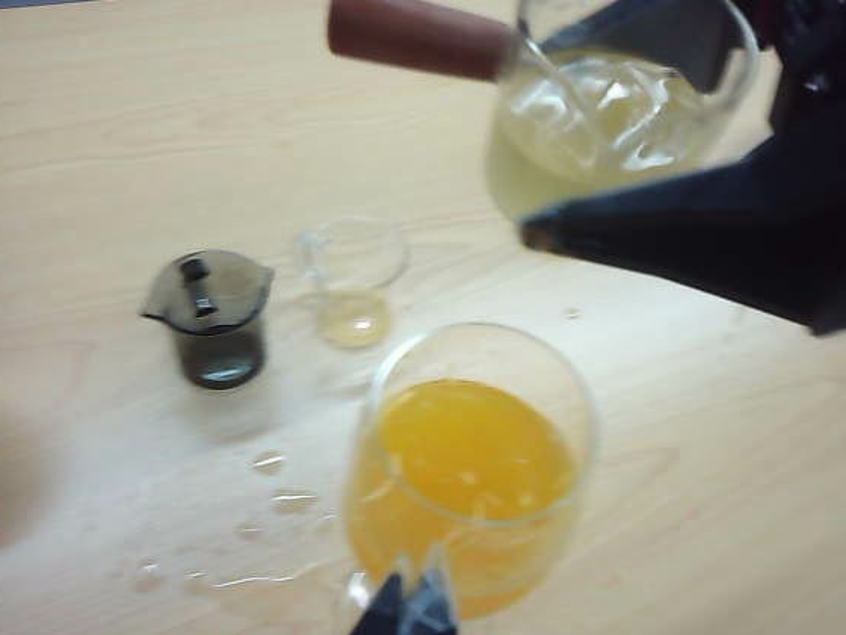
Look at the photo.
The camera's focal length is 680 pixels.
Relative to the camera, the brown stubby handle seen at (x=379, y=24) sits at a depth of 6.7 in.
